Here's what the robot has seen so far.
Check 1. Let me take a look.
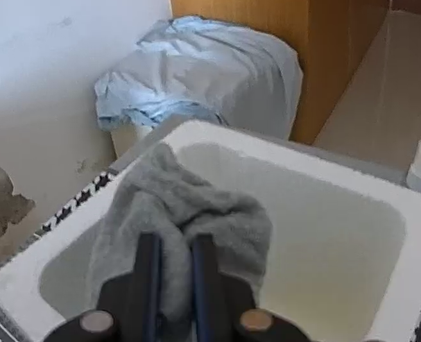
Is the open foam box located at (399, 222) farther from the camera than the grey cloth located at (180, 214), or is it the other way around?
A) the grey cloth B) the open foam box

B)

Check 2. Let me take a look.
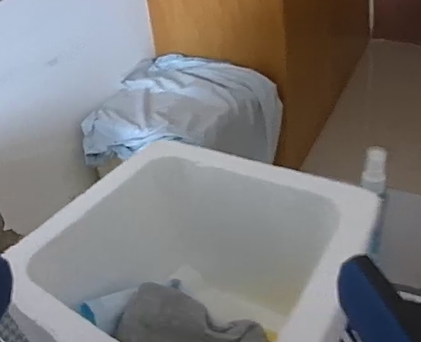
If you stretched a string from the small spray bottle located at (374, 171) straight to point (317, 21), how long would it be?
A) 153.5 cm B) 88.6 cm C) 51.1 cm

A)

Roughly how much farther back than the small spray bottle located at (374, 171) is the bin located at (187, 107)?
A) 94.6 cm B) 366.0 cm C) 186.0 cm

A)

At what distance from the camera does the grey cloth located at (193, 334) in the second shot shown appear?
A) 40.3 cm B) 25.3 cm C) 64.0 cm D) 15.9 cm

B)

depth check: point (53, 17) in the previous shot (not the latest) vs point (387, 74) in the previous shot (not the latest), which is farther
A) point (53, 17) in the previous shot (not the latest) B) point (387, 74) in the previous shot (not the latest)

B)

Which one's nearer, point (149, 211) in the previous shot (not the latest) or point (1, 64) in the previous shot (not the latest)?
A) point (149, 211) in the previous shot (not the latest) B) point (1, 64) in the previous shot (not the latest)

A)

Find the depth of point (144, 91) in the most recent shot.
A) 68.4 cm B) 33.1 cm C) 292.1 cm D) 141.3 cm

D)

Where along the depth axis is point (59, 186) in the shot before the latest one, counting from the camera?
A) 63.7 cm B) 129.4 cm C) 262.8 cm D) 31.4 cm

B)

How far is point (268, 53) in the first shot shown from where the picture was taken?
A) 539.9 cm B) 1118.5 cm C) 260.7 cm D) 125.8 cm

D)

